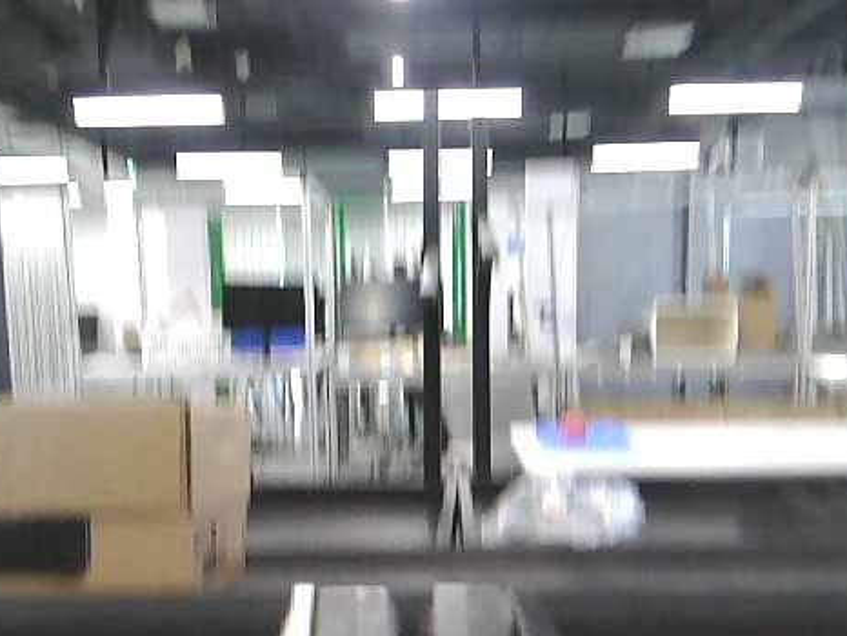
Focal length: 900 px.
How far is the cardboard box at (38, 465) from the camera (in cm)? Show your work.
Real span ≈ 11.8 cm
Edge pixels: (38, 406), (39, 513)
Span in the image = √((39 - 38)² + (513 - 406)²) = 107 px
Depth = focal length × real span / span in the image = 900 × 11.8 / 107 = 99.3 cm
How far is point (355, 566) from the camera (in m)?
1.180
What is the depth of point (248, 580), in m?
1.173
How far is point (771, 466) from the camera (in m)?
1.964
